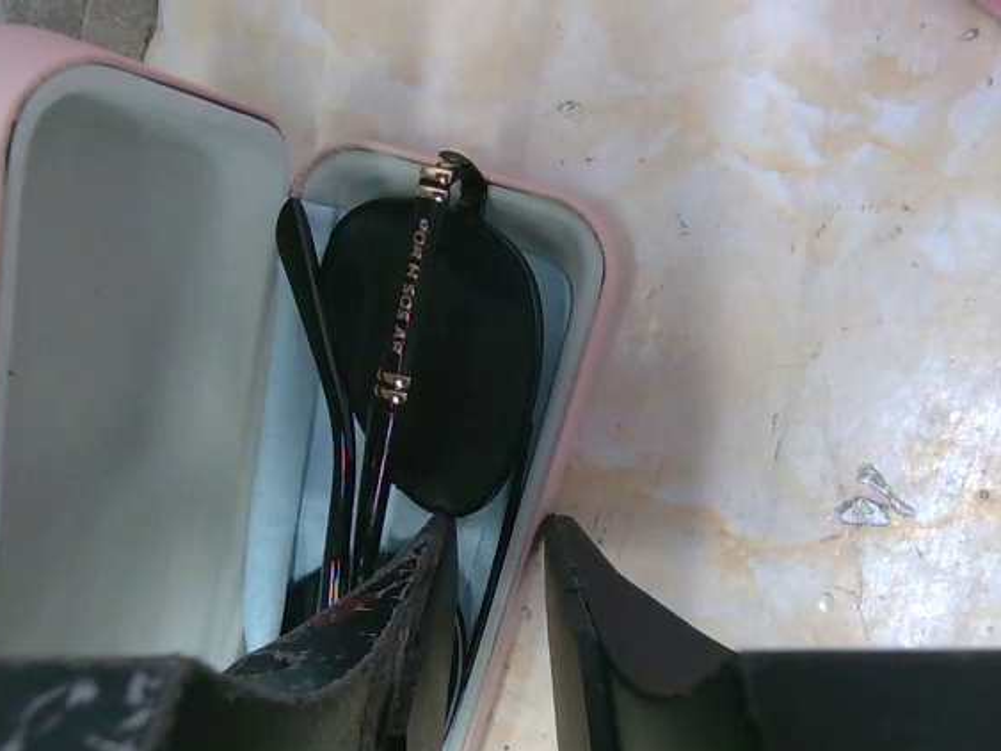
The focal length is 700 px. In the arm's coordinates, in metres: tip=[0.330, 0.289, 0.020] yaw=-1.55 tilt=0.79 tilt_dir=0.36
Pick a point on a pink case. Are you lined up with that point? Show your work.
Pink case: pixel (41, 96)
Spot straight below the gripper: (503, 527)
Error right in the image ≈ -0.034 m
Error up in the image ≈ 0.069 m
Image right, in the arm's axes = (cos(yaw), sin(yaw)) = (cos(-1.55), sin(-1.55)) = (0.021, -1.000)
Image up, in the arm's axes = (-sin(yaw), cos(yaw)) = (1.000, 0.021)
Move = error right × image right + error up × image up = -0.034 × (0.021, -1.000) + 0.069 × (1.000, 0.021) = (0.068, 0.035) m
Target = tip + move = (0.330, 0.289) + (0.068, 0.035) = (0.398, 0.324) m
Distance to move = √(0.068² + 0.035²) = 0.076 m
Lined up (within 0.02 m)? 0.076 ≥ 0.02, so no
